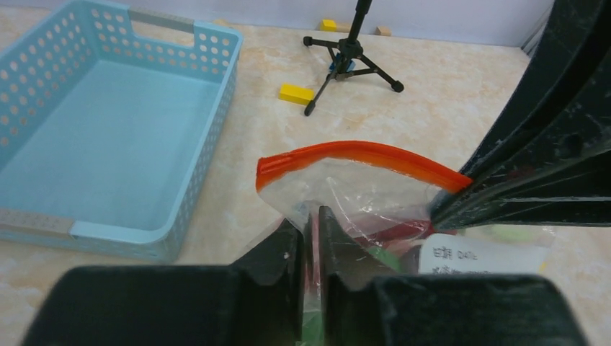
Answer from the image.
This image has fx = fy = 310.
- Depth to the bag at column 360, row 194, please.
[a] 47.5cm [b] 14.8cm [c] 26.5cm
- b
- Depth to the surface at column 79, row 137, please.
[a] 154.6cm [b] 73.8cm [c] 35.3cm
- c
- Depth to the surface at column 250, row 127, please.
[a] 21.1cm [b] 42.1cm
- b
